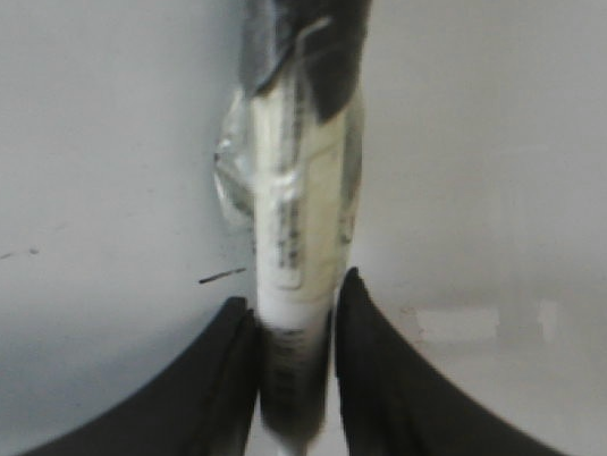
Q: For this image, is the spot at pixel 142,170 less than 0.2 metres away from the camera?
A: Yes
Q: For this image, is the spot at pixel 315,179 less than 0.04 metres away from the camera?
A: No
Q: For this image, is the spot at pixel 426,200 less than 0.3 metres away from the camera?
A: Yes
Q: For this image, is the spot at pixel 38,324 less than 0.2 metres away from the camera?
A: Yes
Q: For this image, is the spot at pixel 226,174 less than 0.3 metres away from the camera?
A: Yes
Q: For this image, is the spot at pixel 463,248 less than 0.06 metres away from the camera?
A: No
